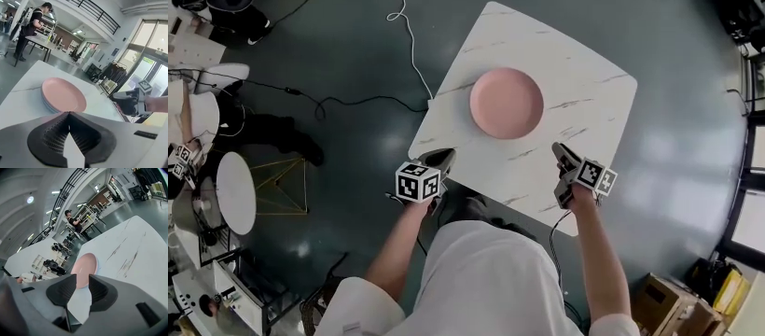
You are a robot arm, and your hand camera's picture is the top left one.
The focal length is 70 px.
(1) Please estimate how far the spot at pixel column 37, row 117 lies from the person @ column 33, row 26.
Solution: 188 cm.
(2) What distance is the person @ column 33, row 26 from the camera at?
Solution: 107 cm.
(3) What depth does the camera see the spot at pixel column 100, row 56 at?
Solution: 446 cm.
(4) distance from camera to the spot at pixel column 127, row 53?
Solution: 344 cm.
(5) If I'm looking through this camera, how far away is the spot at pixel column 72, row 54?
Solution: 531 cm.
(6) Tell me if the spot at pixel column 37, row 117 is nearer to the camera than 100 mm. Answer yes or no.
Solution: No.
